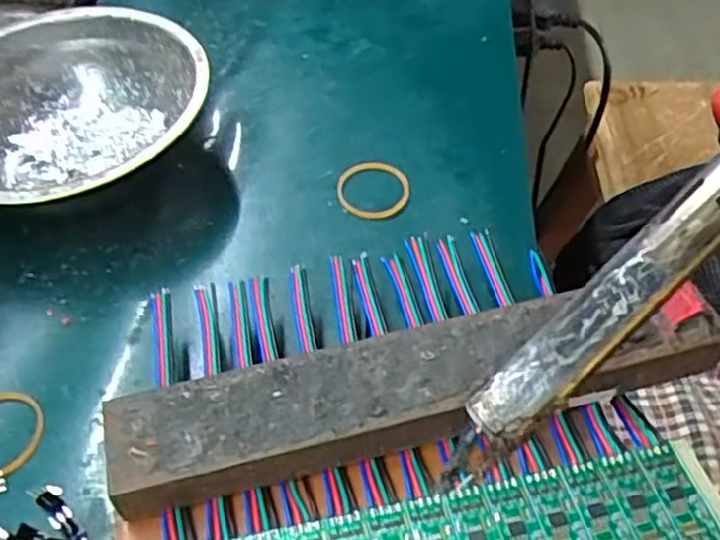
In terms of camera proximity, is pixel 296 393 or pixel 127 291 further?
pixel 127 291

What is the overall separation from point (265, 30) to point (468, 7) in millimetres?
114

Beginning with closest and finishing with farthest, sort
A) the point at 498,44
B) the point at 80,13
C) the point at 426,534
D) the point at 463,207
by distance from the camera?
the point at 426,534 < the point at 463,207 < the point at 80,13 < the point at 498,44

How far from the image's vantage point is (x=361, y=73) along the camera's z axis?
384mm

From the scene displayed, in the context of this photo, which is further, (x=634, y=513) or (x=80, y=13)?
(x=80, y=13)

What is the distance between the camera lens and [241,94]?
37.0 centimetres

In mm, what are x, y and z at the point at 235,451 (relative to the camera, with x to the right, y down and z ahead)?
(-35, 51, 211)

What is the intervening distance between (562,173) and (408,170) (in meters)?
0.47

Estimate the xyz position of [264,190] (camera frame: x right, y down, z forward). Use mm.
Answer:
(-42, -35, 331)

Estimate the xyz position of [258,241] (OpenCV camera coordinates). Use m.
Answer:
(-0.042, -0.012, 0.310)

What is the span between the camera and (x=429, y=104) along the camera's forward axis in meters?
0.36

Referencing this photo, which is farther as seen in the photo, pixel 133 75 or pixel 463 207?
pixel 133 75

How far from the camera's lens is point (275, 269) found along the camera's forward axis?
0.30 m

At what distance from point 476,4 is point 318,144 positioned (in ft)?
0.47

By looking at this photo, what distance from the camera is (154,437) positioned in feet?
0.70

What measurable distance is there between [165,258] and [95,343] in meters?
0.05

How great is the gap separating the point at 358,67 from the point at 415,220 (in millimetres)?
112

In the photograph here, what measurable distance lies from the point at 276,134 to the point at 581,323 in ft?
0.71

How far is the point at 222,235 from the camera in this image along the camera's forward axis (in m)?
0.32

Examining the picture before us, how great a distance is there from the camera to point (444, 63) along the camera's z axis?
386mm

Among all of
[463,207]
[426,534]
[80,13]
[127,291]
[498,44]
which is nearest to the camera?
[426,534]

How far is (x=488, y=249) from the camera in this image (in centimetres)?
28.9

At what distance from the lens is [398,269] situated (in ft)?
0.95
